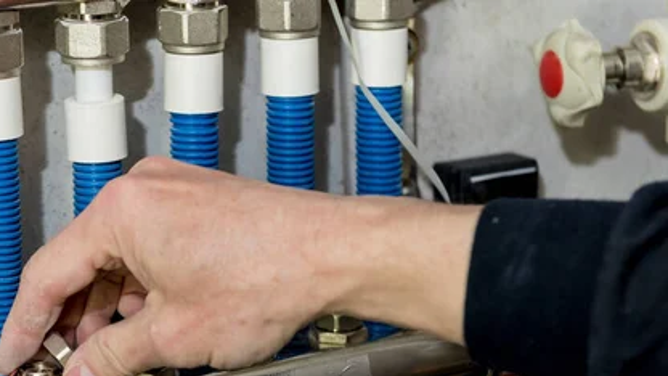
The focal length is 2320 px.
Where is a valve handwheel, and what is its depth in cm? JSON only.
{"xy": [572, 73], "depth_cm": 120.3}
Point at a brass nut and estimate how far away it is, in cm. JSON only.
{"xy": [93, 40], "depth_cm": 107.7}
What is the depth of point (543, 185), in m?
1.278
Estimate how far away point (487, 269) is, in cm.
96.2
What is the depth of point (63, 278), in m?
1.032
